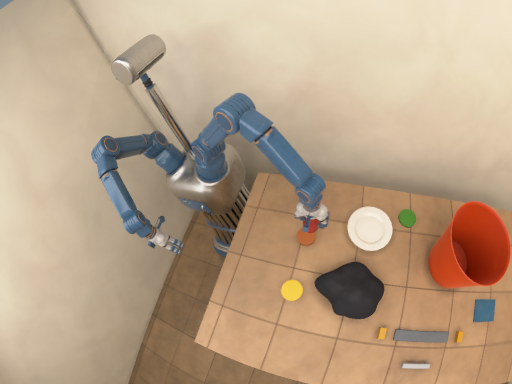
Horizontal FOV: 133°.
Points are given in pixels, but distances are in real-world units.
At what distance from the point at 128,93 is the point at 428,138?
72.92 inches

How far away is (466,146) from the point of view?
30.24 inches

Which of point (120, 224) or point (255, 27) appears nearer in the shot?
point (255, 27)

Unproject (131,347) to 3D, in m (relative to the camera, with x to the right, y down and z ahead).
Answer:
(-1.131, 1.413, 1.433)

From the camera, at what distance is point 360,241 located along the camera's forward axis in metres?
0.891

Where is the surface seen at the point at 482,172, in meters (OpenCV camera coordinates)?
(1.358, -0.117, 0.822)

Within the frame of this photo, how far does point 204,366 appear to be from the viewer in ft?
4.479

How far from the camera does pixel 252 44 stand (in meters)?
0.804

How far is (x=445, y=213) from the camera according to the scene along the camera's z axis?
82.9 centimetres

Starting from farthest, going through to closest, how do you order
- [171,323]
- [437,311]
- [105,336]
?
[171,323] > [105,336] > [437,311]

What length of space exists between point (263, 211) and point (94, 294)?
52.55 inches

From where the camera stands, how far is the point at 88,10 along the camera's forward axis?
692 mm

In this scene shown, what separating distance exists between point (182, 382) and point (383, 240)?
1.881 metres

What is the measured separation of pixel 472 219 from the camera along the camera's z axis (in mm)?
605

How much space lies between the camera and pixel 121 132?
127.9 cm

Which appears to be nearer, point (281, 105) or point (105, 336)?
point (281, 105)

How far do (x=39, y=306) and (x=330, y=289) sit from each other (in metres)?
1.619

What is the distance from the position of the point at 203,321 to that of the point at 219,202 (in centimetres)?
58.7

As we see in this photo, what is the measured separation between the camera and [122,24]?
0.791 metres

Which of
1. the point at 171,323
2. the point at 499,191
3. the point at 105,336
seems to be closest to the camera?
the point at 499,191

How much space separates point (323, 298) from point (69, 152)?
152.3 cm

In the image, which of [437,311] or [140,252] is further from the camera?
[140,252]

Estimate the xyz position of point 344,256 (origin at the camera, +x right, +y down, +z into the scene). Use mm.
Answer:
(389, 284, 891)
